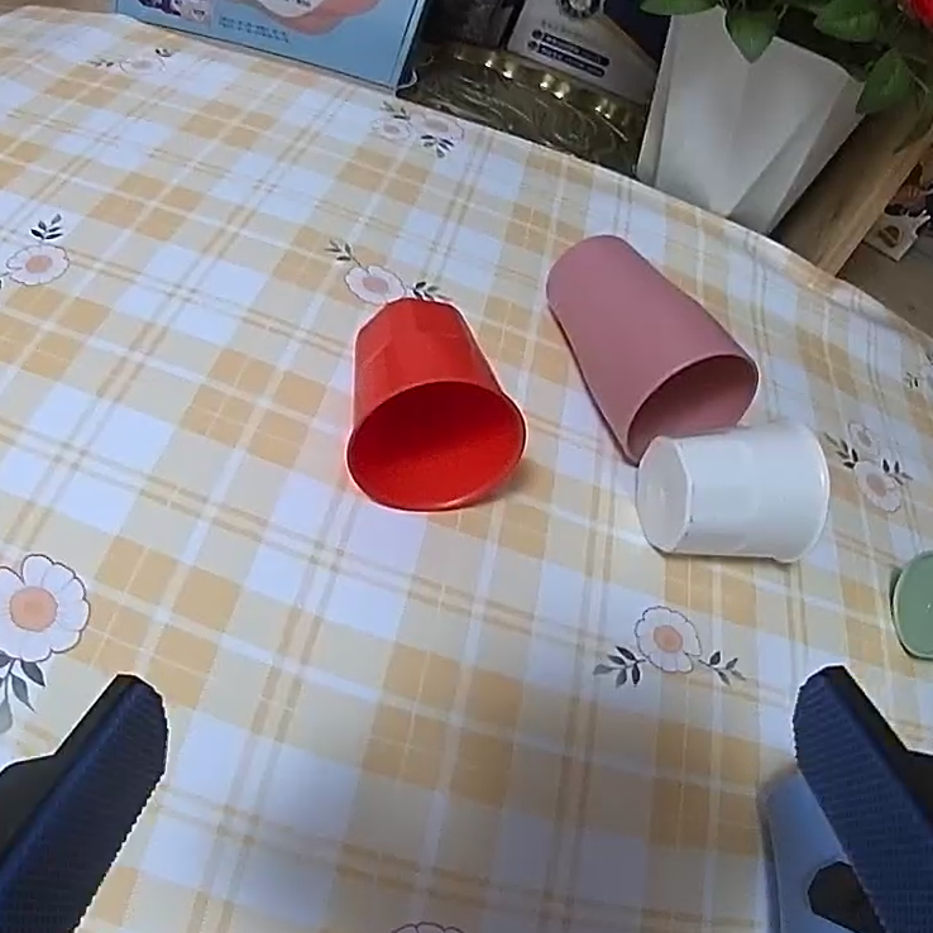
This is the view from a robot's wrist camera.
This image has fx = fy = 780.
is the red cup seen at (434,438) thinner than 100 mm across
yes
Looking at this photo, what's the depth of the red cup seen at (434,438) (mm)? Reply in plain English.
The red cup seen at (434,438) has a depth from the camera of 322 mm.
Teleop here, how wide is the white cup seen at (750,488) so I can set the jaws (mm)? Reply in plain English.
The white cup seen at (750,488) is roughly 53 mm across.
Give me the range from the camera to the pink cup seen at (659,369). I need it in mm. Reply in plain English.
The distance between the lens and the pink cup seen at (659,369) is 318 mm.
